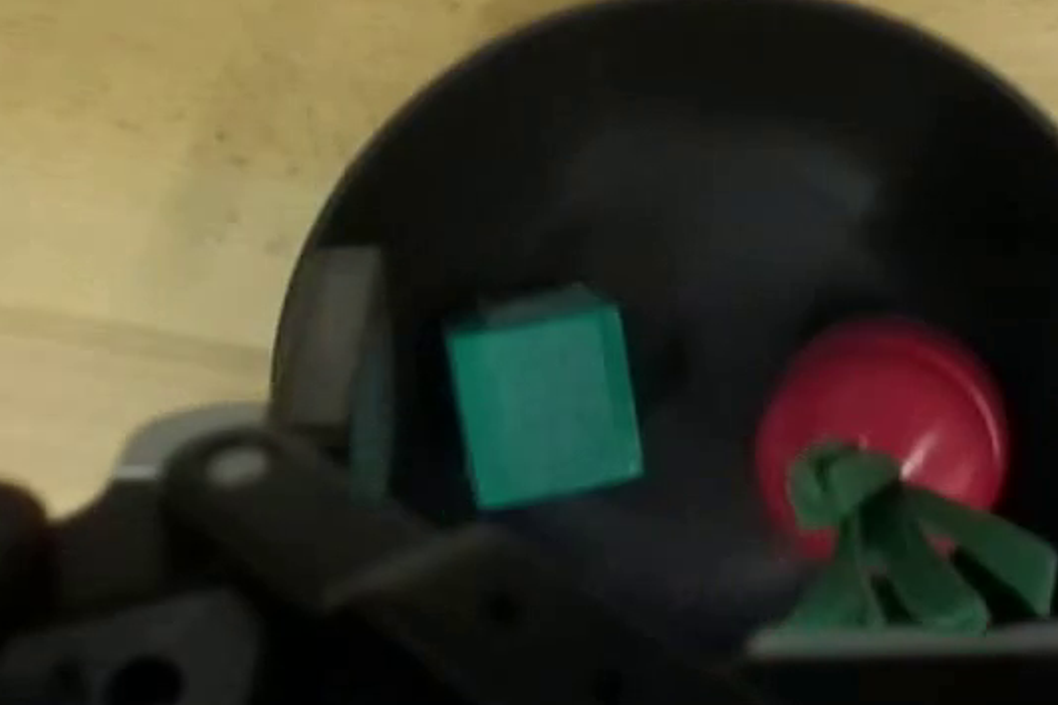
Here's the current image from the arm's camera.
<question>If the leafy red bulb tows the green block seen at (x=550, y=403) behind it, which way is the pair heading in the image, left or right?</question>
<answer>right</answer>
<question>If this camera image were flipped horizontally twice, which side of the green block seen at (x=550, y=403) would the leafy red bulb be on: left or right?</question>
<answer>right</answer>
